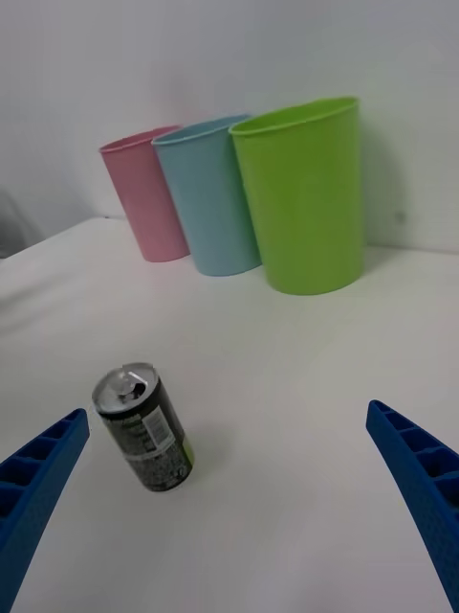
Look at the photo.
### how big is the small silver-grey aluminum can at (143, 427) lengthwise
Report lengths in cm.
I'd put the small silver-grey aluminum can at (143, 427) at 11.2 cm.

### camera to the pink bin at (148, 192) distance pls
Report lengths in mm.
666 mm from the camera.

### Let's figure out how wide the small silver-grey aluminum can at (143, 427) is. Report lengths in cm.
It measures about 5.0 cm.

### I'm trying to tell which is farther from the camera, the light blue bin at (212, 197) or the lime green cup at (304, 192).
Farther: the light blue bin

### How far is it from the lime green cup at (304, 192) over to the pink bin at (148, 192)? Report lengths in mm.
Approximately 326 mm.

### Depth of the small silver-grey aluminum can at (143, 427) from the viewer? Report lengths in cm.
Approximately 27.8 cm.

